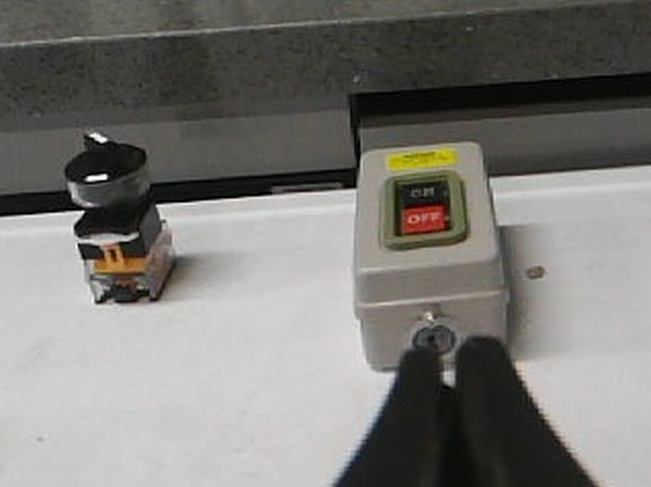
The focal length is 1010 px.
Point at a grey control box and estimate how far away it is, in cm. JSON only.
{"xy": [430, 269], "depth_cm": 37.5}
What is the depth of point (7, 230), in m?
0.52
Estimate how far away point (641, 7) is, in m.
0.48
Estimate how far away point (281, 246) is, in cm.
48.8
